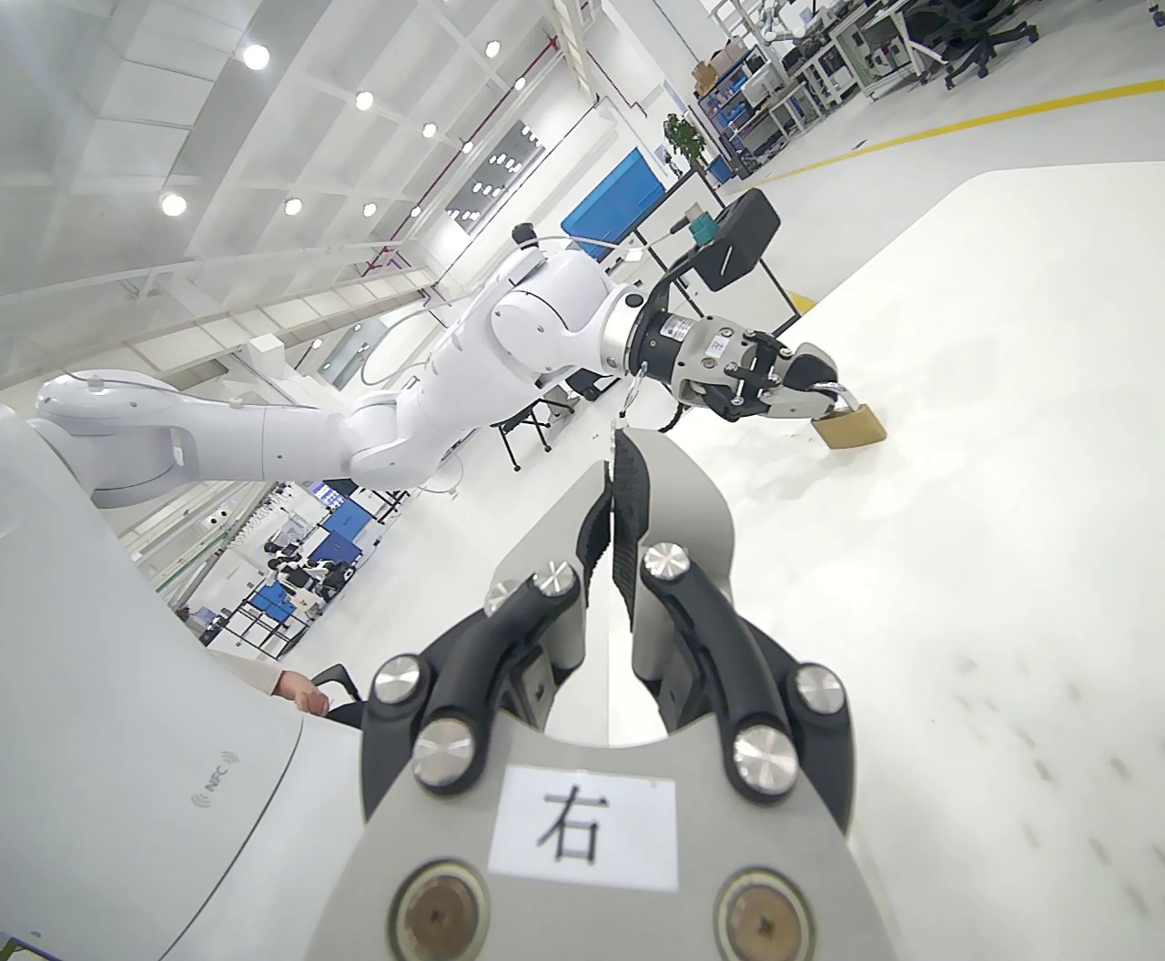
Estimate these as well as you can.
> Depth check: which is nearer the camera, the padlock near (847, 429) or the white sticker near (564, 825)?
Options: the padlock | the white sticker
the white sticker
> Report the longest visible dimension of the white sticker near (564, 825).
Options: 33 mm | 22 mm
22 mm
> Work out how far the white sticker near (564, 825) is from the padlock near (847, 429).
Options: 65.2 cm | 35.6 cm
35.6 cm
